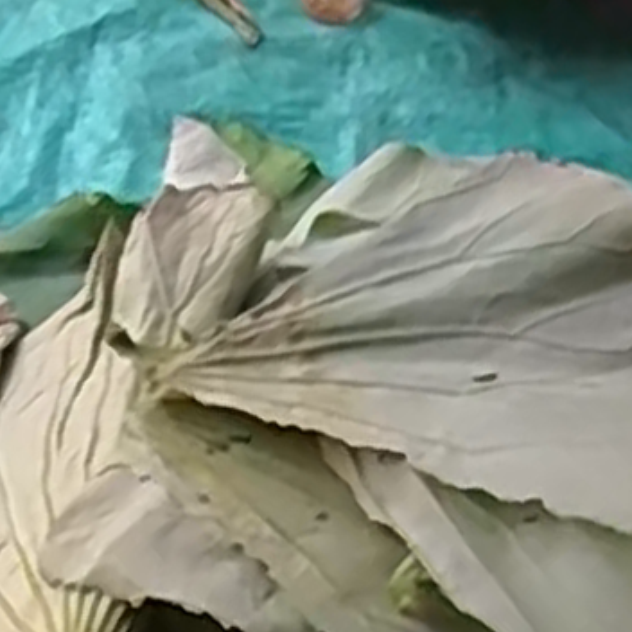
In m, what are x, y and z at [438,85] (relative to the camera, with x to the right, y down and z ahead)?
(0.114, -0.215, 1.230)

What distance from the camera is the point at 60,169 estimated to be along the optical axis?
3.587 ft

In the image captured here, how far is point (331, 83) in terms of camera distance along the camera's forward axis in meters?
1.210

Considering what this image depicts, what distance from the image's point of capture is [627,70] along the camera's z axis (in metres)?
1.321

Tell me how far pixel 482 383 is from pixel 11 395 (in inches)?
11.52

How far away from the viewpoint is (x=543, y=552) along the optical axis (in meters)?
0.532

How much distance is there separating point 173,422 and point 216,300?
0.354 ft

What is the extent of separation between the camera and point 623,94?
4.216 feet

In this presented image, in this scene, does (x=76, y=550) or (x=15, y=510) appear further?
(x=15, y=510)

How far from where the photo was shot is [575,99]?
126.9cm

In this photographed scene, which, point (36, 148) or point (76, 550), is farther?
point (36, 148)

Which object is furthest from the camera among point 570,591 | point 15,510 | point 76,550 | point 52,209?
point 52,209

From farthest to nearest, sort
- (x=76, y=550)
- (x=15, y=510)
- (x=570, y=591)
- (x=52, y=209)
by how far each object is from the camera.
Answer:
(x=52, y=209), (x=15, y=510), (x=76, y=550), (x=570, y=591)

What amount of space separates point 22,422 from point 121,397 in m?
0.102

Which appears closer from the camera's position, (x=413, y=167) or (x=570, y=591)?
(x=570, y=591)

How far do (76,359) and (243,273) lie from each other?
0.109 meters

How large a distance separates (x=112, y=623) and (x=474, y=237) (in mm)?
271

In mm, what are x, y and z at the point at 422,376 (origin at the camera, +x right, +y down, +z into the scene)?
(51, 29, 613)

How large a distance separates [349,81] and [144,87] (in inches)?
7.58

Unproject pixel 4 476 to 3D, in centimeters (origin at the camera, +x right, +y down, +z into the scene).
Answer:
(-17.0, 8.8, 68.1)

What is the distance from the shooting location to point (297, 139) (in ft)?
3.827

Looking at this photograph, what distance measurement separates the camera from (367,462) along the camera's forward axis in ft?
1.888

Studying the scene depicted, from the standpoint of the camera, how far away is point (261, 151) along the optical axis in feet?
3.744
